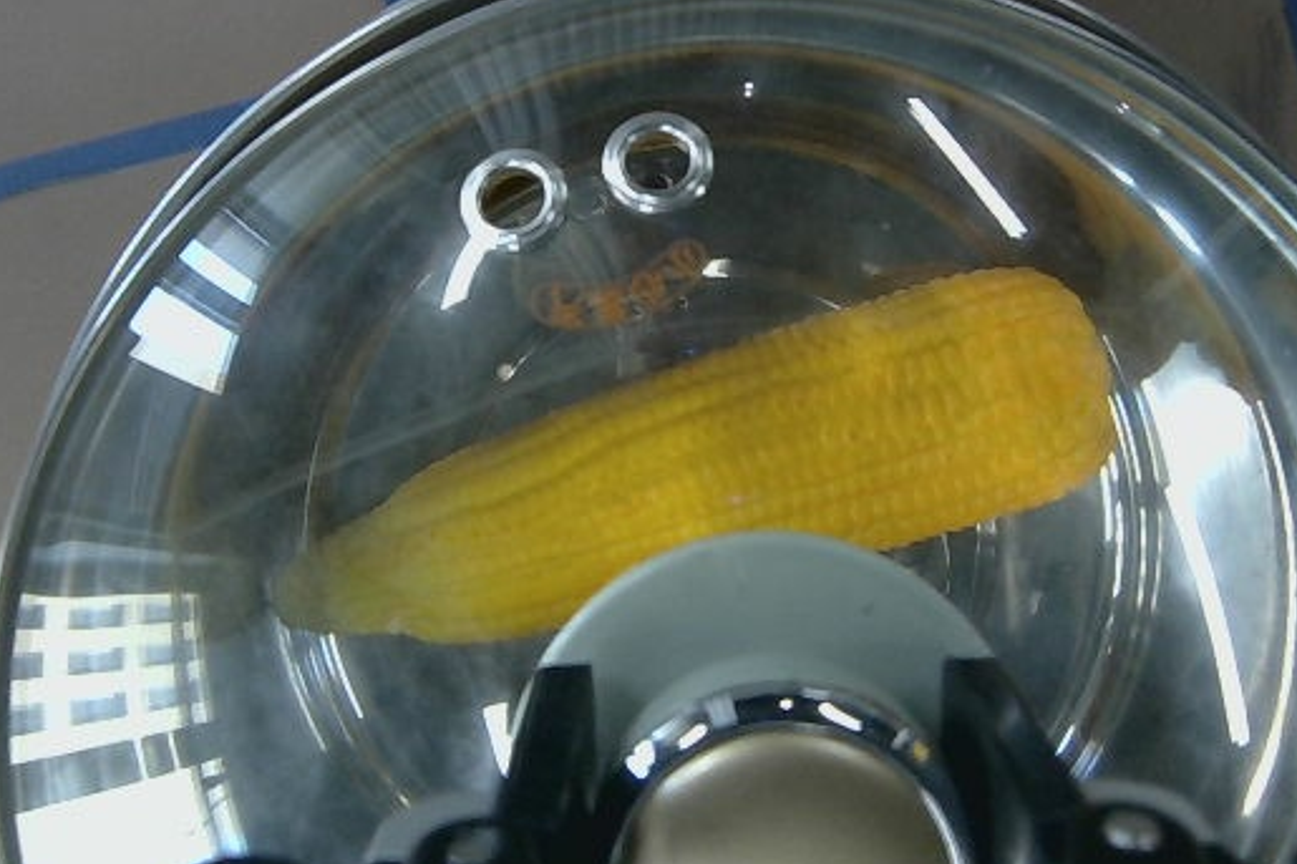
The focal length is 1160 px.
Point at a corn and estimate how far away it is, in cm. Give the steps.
Position in the image: (915, 414)
Opposite edges: (278, 605), (1105, 356)
Size in the image = √((1105 − 278)² + (605 − 356)²) = 864 px
Real size ≈ 16.9 cm
Depth = focal length × real size / size in the image = 1160 × 16.9 / 864 = 22.7 cm
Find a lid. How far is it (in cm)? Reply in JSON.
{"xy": [630, 149], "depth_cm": 22.8}
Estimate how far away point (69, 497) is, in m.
0.185
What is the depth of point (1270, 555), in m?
0.211
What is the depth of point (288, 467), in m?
0.227
